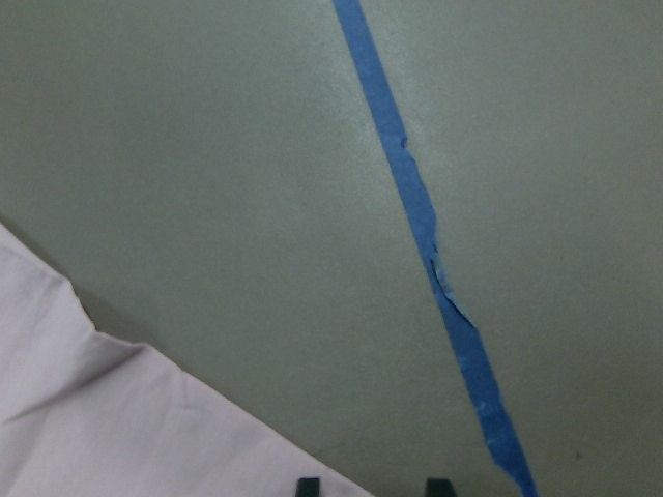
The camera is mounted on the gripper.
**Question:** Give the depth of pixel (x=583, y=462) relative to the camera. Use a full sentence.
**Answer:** The depth of pixel (x=583, y=462) is 152 mm.

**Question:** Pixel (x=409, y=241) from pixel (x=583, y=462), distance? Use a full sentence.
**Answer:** Between pixel (x=409, y=241) and pixel (x=583, y=462), the distance is 90 mm.

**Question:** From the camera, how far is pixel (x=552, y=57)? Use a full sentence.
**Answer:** Measured from the camera, pixel (x=552, y=57) is 181 mm away.

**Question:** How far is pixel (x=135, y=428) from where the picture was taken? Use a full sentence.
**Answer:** The camera is separated from pixel (x=135, y=428) by 171 mm.

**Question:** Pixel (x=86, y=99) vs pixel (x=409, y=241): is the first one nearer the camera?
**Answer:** No

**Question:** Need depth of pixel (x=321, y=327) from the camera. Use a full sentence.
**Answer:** Pixel (x=321, y=327) lies at roughly 171 mm from the camera.

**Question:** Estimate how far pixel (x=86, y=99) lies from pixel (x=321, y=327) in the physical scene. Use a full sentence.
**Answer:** A string stretched from pixel (x=321, y=327) to pixel (x=86, y=99) would measure 139 mm.

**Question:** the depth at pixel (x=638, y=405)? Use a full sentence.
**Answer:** Pixel (x=638, y=405) sits 154 mm from the camera.

